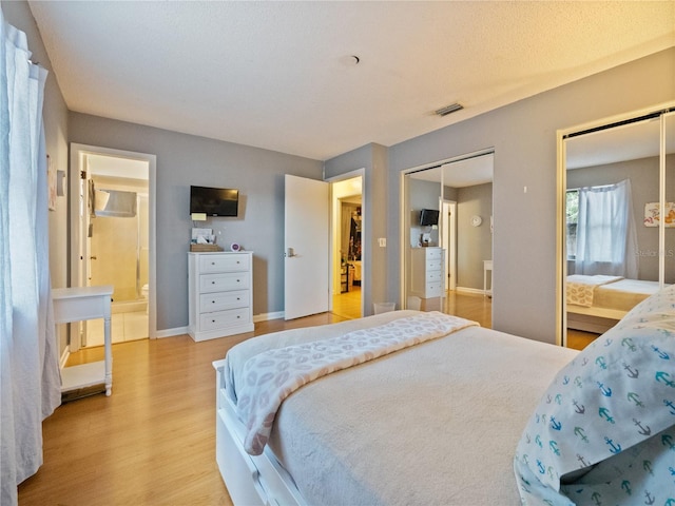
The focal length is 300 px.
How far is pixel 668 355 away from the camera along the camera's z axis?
0.50 m

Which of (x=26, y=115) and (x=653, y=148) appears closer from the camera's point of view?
(x=26, y=115)

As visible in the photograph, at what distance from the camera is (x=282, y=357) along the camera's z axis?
4.04ft

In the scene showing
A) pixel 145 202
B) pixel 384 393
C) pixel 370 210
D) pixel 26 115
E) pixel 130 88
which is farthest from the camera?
pixel 145 202

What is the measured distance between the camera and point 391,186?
4.04 metres

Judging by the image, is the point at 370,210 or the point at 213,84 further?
the point at 370,210

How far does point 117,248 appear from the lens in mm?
5230

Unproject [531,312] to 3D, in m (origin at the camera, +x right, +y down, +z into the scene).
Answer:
(1.72, 0.53, 2.67)

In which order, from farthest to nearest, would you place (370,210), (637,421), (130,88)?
(370,210) → (130,88) → (637,421)

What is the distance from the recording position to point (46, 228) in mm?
1689

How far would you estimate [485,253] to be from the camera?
3396 millimetres

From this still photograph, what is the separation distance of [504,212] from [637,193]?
0.89 metres

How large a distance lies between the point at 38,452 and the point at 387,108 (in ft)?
11.1

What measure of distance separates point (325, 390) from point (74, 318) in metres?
2.06

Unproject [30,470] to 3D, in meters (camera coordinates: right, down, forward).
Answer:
(-1.45, 1.03, 1.42)

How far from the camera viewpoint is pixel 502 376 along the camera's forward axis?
1155 millimetres

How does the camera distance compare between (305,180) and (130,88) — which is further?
(305,180)

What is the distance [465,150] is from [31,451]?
3.85 m

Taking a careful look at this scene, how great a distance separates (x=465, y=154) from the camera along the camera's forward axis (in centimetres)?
316

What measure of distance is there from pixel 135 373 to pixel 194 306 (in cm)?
98

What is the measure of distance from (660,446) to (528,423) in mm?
228

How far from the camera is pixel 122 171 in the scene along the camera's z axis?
4.64 meters

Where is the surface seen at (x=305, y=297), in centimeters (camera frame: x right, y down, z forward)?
(-47, 66, 443)
